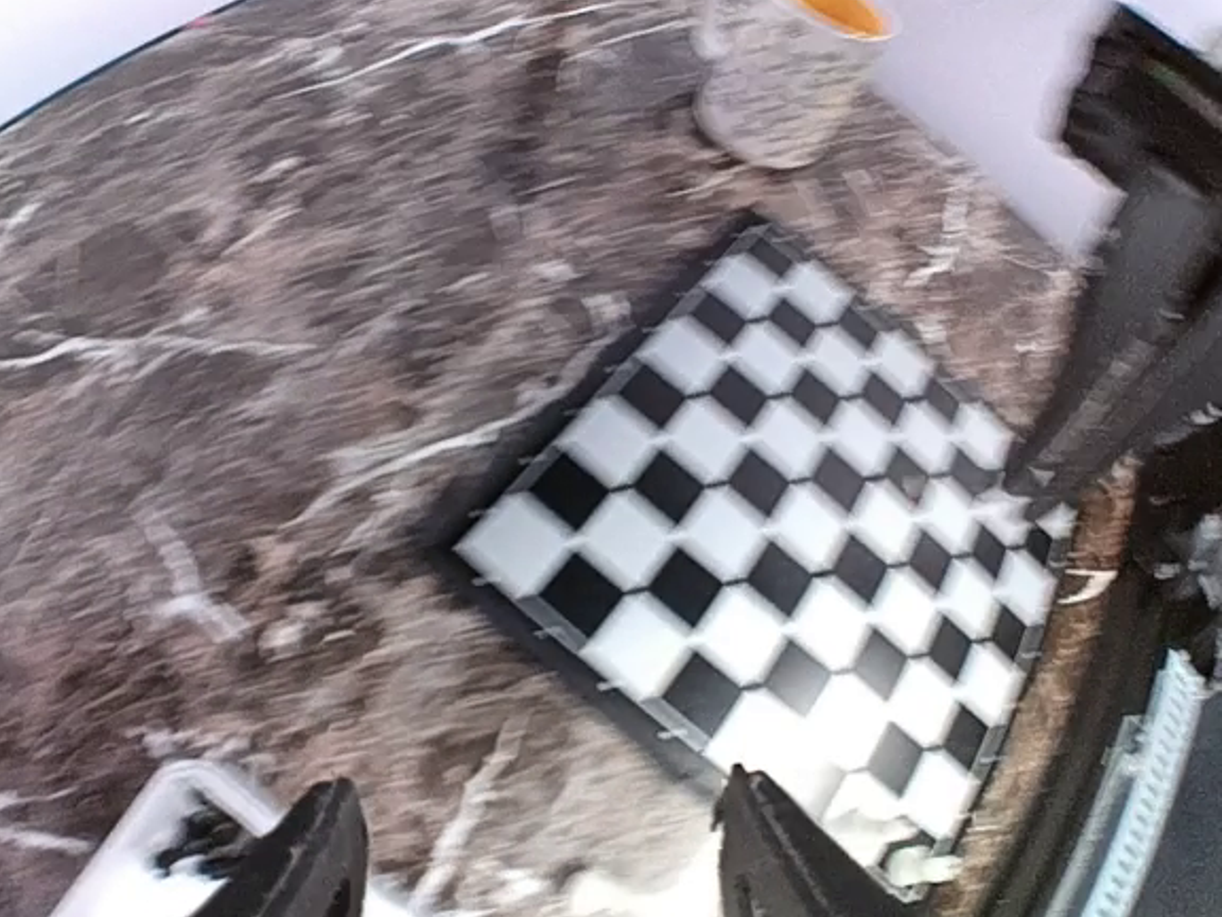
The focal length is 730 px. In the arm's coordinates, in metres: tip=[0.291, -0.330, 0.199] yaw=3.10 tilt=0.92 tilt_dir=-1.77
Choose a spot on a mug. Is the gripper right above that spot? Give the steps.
Mug: pixel (790, 37)
Spot straight below the gripper: (445, 792)
Error right in the picture ≈ 0.169 m
Error up in the picture ≈ 0.366 m
Picture right, in the arm's axes = (cos(yaw), sin(yaw)) = (cos(3.10), sin(3.10)) = (-0.999, 0.042)
Picture up, in the arm's axes = (-sin(yaw), cos(yaw)) = (-0.042, -0.999)
Move = error right × picture right + error up × picture up = 0.169 × (-0.999, 0.042) + 0.366 × (-0.042, -0.999) = (-0.184, -0.359) m
Target = tip + move = (0.291, -0.330) + (-0.184, -0.359) = (0.107, -0.689) m
Distance to move = √((-0.184)² + (-0.359)²) = 0.403 m
Lined up (within 0.02 m)? 0.403 ≥ 0.02, so no
